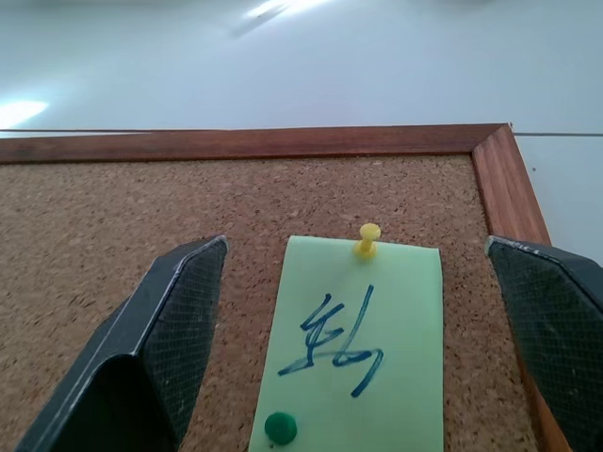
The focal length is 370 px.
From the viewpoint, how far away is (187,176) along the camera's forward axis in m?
0.164

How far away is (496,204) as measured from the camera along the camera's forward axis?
13.5cm

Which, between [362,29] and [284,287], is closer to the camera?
[284,287]

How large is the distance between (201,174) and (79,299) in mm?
69

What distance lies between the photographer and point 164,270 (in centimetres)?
7.3

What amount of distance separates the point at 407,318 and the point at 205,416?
0.219ft

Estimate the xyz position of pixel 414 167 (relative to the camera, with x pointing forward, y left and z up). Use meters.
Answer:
(0.154, -0.049, 0.024)

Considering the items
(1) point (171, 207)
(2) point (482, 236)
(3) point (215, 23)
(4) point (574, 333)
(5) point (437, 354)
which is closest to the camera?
(4) point (574, 333)

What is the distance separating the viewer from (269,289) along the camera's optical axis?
0.127m

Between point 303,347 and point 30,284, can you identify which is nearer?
point 303,347

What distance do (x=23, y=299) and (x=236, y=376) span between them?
8.8 centimetres

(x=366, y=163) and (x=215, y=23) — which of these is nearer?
(x=366, y=163)

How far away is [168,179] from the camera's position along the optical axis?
0.164 meters

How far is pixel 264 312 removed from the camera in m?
0.123

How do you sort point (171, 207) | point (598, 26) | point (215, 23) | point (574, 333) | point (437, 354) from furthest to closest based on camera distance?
point (215, 23) → point (598, 26) → point (171, 207) → point (437, 354) → point (574, 333)

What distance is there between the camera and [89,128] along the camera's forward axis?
21.0cm

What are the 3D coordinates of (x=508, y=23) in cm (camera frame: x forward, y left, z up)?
(23.2, -13.5, 12.9)

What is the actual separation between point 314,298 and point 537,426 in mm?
70

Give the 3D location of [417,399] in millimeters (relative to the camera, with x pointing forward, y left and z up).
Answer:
(102, -34, -48)

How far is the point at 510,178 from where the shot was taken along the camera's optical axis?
0.464 feet

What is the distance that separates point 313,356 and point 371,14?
243mm

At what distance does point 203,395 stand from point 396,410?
0.182ft

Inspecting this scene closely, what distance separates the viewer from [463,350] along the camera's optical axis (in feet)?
0.356
